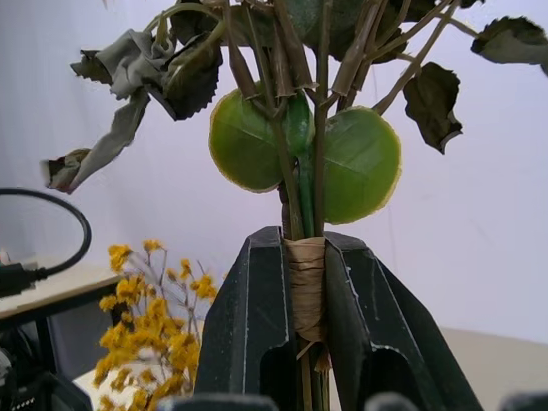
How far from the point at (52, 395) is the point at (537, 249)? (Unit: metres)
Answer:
~0.598 meters
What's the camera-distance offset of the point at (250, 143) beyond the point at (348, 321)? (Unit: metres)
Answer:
~0.027 meters
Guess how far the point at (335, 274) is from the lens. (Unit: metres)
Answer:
~0.081 meters
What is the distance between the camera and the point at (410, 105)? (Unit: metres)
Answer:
~0.131 meters
